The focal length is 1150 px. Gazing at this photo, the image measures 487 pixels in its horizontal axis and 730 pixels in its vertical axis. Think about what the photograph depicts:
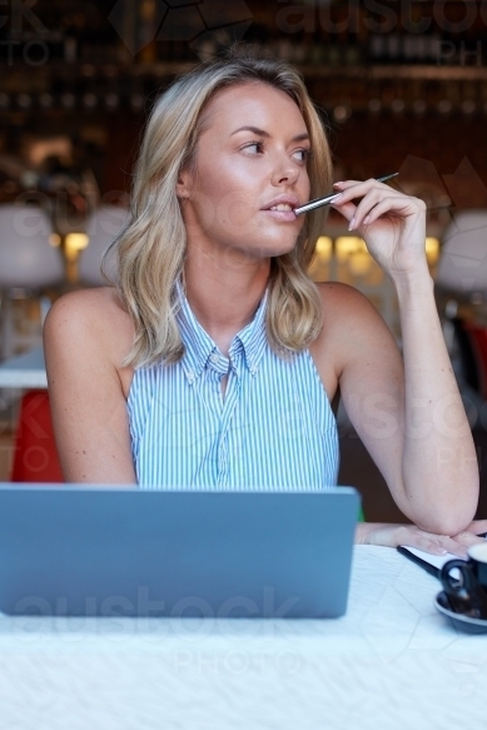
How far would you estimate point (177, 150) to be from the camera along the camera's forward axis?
1.61 m

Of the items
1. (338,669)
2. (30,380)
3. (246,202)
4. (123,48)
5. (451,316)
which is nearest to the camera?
(338,669)

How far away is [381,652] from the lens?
896 mm

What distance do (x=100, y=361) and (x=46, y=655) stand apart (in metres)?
0.67

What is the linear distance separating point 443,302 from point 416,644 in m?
5.11

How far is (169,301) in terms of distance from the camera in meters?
1.58

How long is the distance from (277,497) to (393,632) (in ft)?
0.60

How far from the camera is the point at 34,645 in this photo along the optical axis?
91 centimetres

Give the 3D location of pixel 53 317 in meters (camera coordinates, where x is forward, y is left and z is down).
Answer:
(1.54, 0.25, -0.06)

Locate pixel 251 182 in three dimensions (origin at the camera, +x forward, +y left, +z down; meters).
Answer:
(1.51, -0.01, -0.24)

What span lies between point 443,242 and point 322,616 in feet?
15.6

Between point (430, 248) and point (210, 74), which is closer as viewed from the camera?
point (210, 74)

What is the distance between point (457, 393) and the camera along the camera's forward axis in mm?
1487

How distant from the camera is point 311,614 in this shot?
3.19 ft

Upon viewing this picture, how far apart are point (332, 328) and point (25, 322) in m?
4.40

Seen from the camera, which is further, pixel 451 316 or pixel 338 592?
pixel 451 316

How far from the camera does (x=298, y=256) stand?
1.70 meters

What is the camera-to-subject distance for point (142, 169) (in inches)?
65.3

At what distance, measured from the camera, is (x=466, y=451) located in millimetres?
1446

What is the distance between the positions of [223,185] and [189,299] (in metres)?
0.19

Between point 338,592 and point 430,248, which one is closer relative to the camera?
point 338,592

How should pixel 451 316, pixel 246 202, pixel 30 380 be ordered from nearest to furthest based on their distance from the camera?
pixel 246 202
pixel 30 380
pixel 451 316

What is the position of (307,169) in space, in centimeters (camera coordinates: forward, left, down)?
(168, -9, -29)
